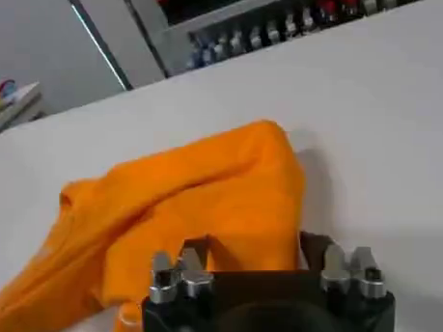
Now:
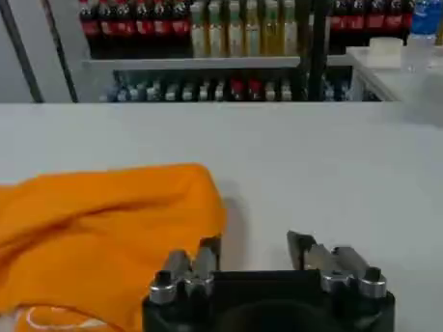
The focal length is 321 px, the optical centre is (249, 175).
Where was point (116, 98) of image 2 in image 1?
[201, 61]
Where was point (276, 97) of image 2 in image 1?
[377, 5]
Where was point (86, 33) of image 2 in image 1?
[158, 0]
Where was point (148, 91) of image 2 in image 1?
[232, 42]
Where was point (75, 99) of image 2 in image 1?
[166, 72]
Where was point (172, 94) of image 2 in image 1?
[257, 38]
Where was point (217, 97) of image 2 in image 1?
[307, 27]
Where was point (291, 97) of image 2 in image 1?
[396, 0]
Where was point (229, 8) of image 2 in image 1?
out of view
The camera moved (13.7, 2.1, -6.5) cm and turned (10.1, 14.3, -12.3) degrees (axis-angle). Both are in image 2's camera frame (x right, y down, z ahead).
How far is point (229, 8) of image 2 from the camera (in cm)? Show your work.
Match in image 1: out of view, so can't triangulate
Estimated depth ≈ 122.8 cm
